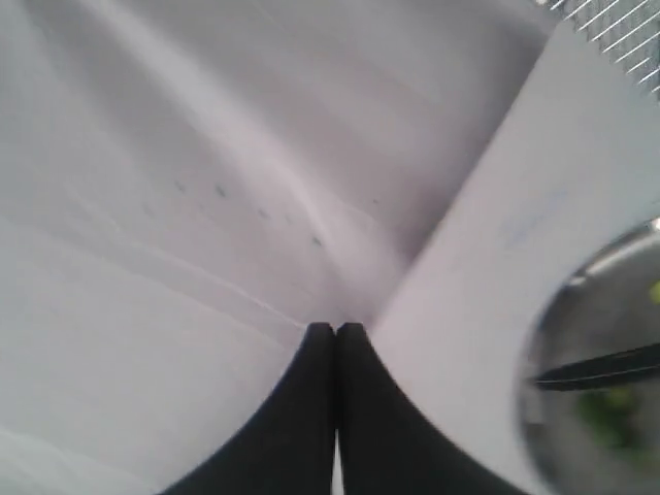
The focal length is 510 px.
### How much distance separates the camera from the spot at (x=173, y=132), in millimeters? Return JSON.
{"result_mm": 700}

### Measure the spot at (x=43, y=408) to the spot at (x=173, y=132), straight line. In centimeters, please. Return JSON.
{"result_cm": 42.0}

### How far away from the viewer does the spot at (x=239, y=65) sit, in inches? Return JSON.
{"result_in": 27.9}

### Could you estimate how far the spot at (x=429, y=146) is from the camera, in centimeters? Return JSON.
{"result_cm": 81.1}

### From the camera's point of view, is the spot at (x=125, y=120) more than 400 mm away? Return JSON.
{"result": true}

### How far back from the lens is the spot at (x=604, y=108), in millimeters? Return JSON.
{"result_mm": 655}

